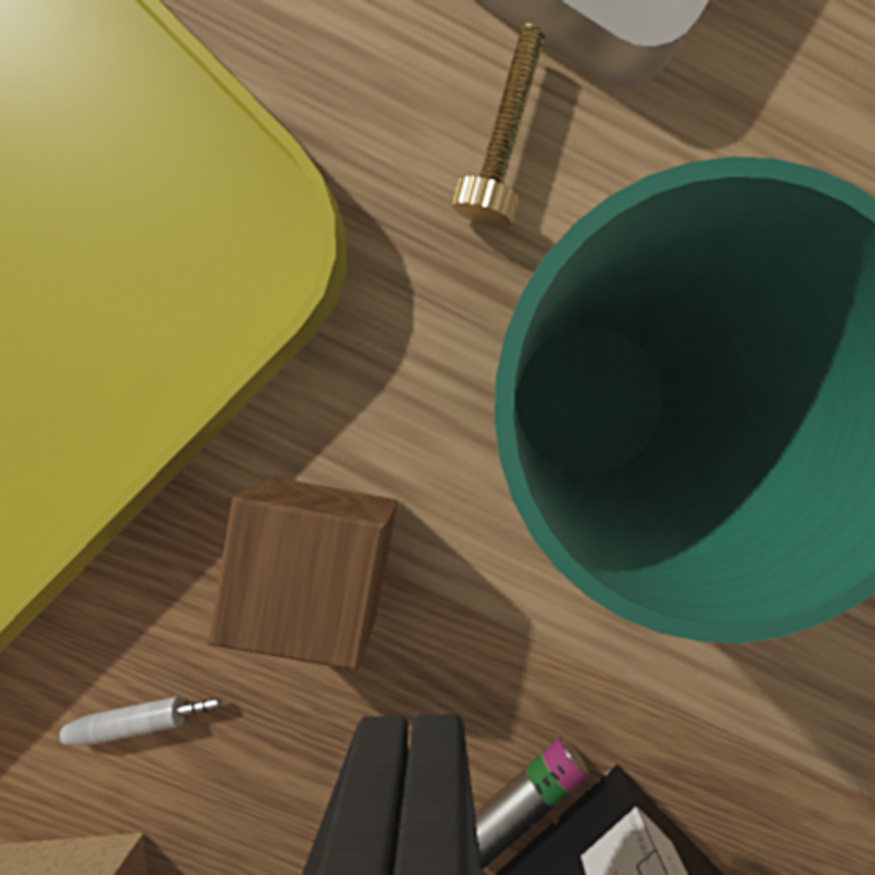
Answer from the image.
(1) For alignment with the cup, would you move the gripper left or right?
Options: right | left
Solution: right
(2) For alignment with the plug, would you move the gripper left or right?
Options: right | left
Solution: left
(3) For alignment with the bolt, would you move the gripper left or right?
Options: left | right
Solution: right
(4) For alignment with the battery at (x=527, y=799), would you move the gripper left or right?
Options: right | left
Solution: right
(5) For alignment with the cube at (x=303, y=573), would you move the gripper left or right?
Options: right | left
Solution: left
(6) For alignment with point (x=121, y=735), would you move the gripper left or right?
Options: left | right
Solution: left
